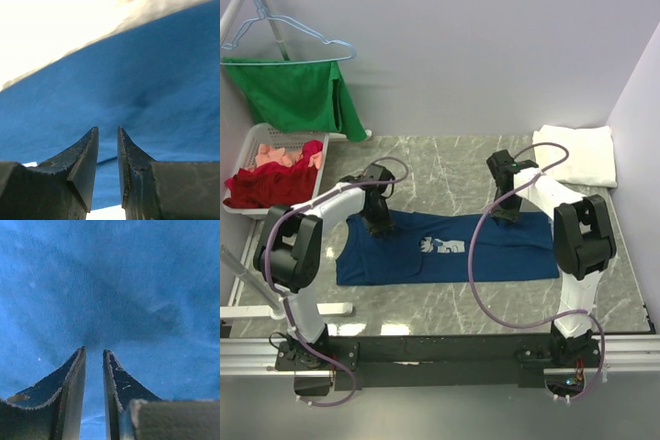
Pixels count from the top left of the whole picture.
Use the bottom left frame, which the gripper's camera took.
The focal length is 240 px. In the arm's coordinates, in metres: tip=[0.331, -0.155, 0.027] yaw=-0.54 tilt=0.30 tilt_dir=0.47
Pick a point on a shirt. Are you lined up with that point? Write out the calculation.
Shirt: pixel (91, 257)
Spot straight below the gripper: (92, 343)
Gap right in the picture ~ 0.001 m
Gap up in the picture ~ 0.057 m
Picture right, in the arm's axes = (cos(yaw), sin(yaw)) = (cos(-0.54), sin(-0.54)) = (0.858, -0.514)
Picture up, in the arm's axes = (-sin(yaw), cos(yaw)) = (0.514, 0.858)
Move = gap right * picture right + gap up * picture up = 0.001 * (0.858, -0.514) + 0.057 * (0.514, 0.858) = (0.030, 0.048) m
Target = tip + move = (0.331, -0.155) + (0.030, 0.048) = (0.361, -0.107) m
Length of the move = sqrt(0.030**2 + 0.048**2) = 0.057 m
Lined up (within 0.02 m)? 0.057 >= 0.02, so no
